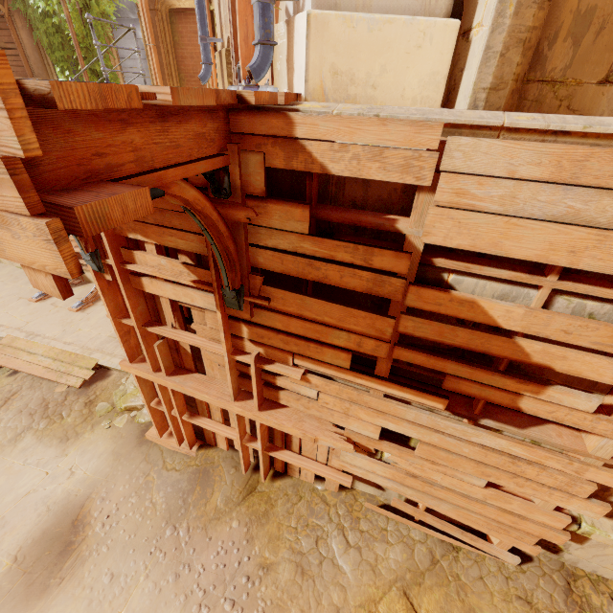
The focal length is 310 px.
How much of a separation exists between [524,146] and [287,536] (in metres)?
4.59

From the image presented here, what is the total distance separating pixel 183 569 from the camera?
366cm

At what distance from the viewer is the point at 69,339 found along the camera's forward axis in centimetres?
748

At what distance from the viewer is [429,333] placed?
2.27 meters

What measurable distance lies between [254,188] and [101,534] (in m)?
4.86

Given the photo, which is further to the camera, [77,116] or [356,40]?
[356,40]

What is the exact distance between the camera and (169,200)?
71.7 inches

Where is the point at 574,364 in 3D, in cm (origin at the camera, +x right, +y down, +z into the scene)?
(174, 38, 200)

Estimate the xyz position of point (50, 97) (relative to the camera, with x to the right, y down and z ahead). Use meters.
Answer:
(-0.71, -0.58, 0.85)

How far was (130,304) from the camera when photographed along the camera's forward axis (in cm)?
332

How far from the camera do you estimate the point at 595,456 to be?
2.34 metres

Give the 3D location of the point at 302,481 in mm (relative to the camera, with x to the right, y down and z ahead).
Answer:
(-62, 2500, 4383)

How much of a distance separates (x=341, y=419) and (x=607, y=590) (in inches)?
131

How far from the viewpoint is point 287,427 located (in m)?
3.35

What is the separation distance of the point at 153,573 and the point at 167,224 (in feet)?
13.3

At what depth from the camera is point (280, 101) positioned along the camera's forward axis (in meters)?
2.05

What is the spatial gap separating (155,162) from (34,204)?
0.71 metres

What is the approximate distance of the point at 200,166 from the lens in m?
1.82

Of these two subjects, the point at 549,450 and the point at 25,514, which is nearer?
the point at 549,450

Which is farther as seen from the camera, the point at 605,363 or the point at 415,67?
the point at 415,67

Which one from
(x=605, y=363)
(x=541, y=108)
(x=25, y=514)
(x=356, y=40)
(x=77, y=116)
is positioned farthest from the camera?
(x=25, y=514)

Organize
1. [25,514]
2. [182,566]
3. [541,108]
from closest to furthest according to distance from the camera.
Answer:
[541,108] < [182,566] < [25,514]

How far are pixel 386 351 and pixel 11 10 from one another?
712 inches
